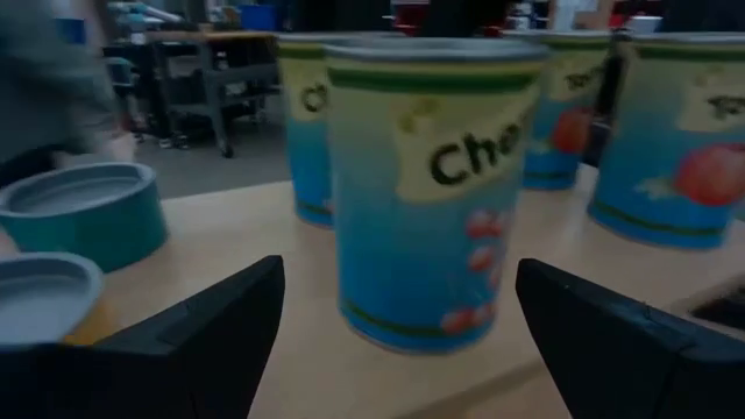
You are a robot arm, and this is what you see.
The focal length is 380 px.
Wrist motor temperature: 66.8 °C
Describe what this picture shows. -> A gripper's two black fingers reach toward a blue and yellow can with cherries on its label, on a light table with similar cans and smaller containers in a workshop-like room.
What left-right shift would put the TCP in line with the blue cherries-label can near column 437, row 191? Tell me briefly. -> It's 6 mm right.
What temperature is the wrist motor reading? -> 66.8 °C
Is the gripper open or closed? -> Open
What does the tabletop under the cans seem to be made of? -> Light-coloured wood
